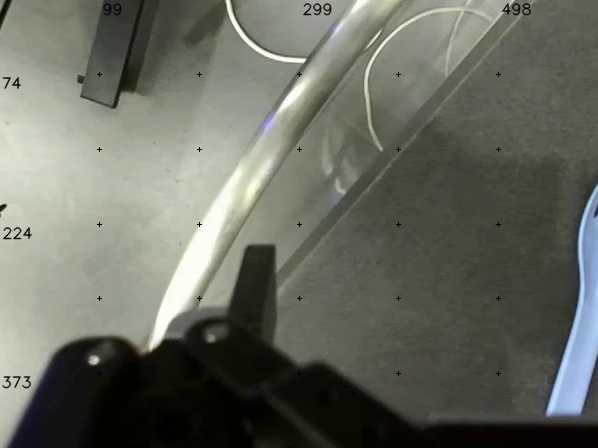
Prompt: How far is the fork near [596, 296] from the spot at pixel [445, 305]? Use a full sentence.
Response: The estimated distance from the spot at pixel [445, 305] to the fork near [596, 296] is 0.07 m.

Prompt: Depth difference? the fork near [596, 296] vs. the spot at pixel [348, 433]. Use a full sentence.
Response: The fork near [596, 296] is farther from the camera than the spot at pixel [348, 433] by 0.20 m.

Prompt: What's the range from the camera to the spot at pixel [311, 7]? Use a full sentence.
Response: Seen from the camera, the spot at pixel [311, 7] lies at a depth of 1.22 m.

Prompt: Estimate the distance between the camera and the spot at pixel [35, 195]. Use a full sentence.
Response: The depth of the spot at pixel [35, 195] is 1.35 m.

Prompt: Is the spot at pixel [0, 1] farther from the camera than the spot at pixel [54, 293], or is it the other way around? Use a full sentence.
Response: Out of the spot at pixel [0, 1] and the spot at pixel [54, 293], the one further from the camera is the spot at pixel [54, 293].

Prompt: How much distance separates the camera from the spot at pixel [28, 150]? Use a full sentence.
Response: The spot at pixel [28, 150] is at a depth of 1.32 m.

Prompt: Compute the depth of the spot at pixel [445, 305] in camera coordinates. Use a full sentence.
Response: The camera sees the spot at pixel [445, 305] at a depth of 0.30 m.

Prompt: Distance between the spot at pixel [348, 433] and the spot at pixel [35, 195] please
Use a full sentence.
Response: Between the spot at pixel [348, 433] and the spot at pixel [35, 195], the distance is 1.39 m.

